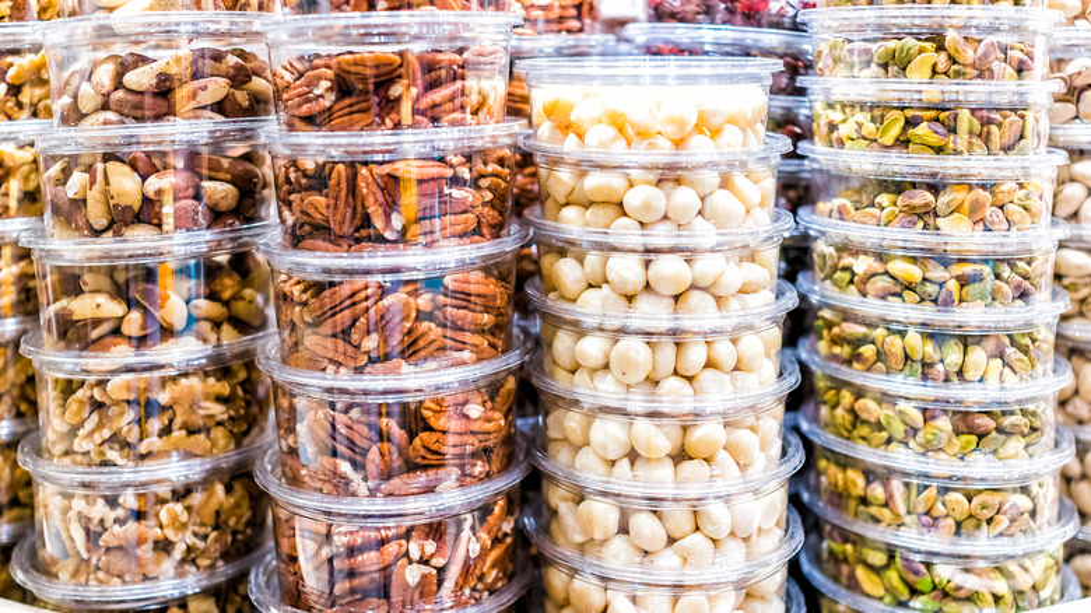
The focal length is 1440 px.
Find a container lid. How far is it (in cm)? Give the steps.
Location: (656, 158)
Edges: (519, 144), (790, 150)
Size in pixels = sqrt((790 - 519)**2 + (150 - 144)**2) = 271 px
Physical size ~ 11.7 cm
Distance from the camera = focal length * physical size / size in pixels = 1440 * 11.7 / 271 = 62.2 cm
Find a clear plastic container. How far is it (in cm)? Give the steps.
Location: (937, 493)
Edges: (806, 482), (1074, 512)
Size in pixels = sqrt((1074 - 806)**2 + (512 - 482)**2) = 270 px
Physical size ~ 12.6 cm
Distance from the camera = focal length * physical size / size in pixels = 1440 * 12.6 / 270 = 67.2 cm
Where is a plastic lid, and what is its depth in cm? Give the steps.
Location: (665, 577)
Edges: (539, 552), (782, 568)
Size in pixels = sqrt((782 - 539)**2 + (568 - 552)**2) = 244 px
Physical size ~ 10.7 cm
Distance from the camera = focal length * physical size / size in pixels = 1440 * 10.7 / 244 = 63.1 cm
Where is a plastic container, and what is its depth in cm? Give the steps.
Location: (396, 426)
Edges: (279, 431), (514, 420)
Size in pixels = sqrt((514 - 279)**2 + (431 - 420)**2) = 235 px
Physical size ~ 10.2 cm
Distance from the camera = focal length * physical size / size in pixels = 1440 * 10.2 / 235 = 62.5 cm
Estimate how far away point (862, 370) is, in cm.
67.9
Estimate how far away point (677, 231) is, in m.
0.614
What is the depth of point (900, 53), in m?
0.646
